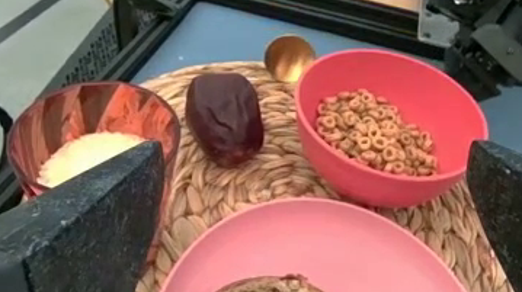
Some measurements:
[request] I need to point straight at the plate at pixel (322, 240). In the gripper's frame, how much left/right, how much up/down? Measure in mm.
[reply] Right: 20 mm; down: 161 mm.
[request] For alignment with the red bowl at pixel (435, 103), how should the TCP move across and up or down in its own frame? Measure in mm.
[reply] Right: 125 mm; down: 97 mm.
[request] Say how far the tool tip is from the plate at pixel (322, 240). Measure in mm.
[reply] Approx. 243 mm.
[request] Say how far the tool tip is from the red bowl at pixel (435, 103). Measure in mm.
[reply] Approx. 323 mm.
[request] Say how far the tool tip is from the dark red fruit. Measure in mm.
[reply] Approx. 267 mm.
